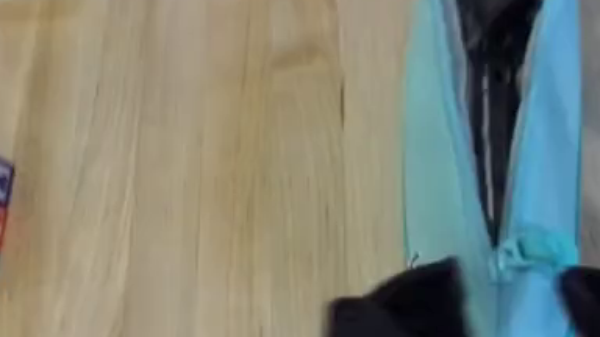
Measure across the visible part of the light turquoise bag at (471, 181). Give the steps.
Actual size ≈ 8.2 cm
Edges: (405, 181), (578, 181)
Size in the image = 578 − 405 = 173 px
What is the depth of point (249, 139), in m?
0.36
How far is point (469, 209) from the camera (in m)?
0.23
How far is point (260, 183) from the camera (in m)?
0.35
